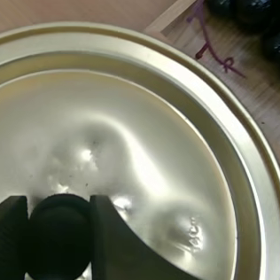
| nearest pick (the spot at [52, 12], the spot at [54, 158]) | The spot at [54, 158] |
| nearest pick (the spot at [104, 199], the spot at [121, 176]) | The spot at [104, 199] |
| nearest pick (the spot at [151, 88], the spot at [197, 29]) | The spot at [151, 88] |
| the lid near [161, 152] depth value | 14.5cm |
